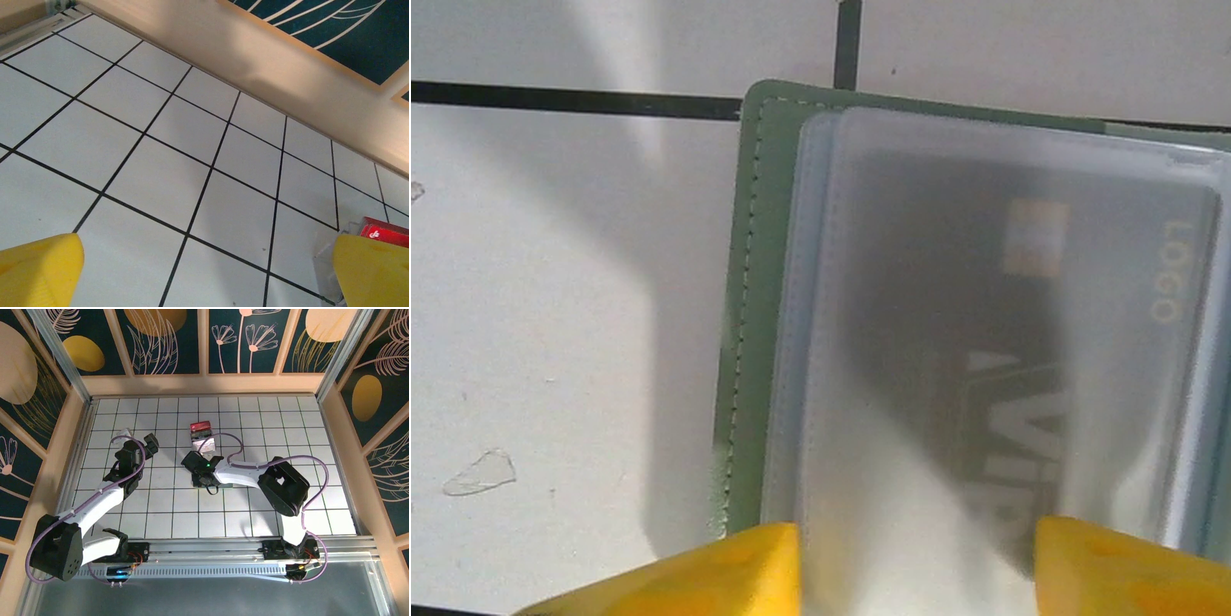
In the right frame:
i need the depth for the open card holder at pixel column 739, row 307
Depth: 0.107 m.
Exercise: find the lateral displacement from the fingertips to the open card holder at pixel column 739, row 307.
0.031 m to the left.
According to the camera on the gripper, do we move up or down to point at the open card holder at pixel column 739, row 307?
Up in the wrist-cam view.
